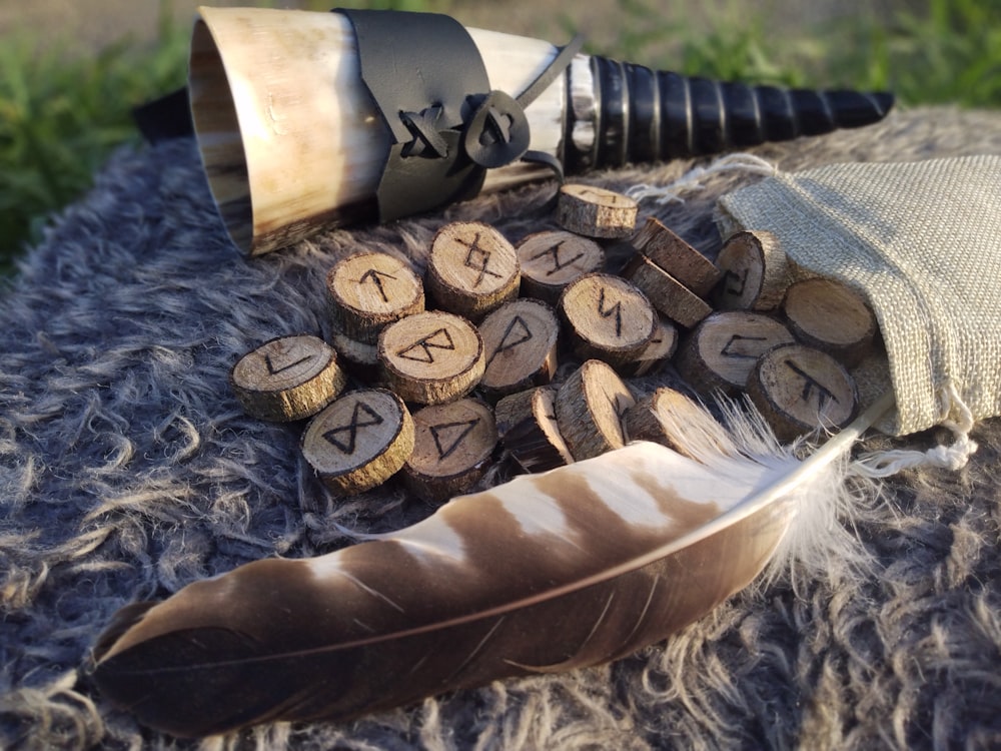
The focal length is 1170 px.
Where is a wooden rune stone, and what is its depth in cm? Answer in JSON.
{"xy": [287, 379], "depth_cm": 28.8}
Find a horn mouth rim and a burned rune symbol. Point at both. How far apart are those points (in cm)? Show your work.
Horn mouth rim: pixel (222, 144), depth ≈ 36.1 cm
Burned rune symbol: pixel (353, 428), depth ≈ 28.4 cm
Difference in the image plane ≈ 9.8 cm
Depth difference = 36.1 − 28.4 = 7.7 cm
Distance = √(difference in the image plane² + depth difference²) = √(9.8² + 7.7²) = 12.5 cm
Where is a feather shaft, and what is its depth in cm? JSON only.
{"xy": [460, 593], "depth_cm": 25.0}
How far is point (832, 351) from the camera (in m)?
0.30
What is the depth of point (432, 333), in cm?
29.7
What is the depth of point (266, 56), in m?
0.31
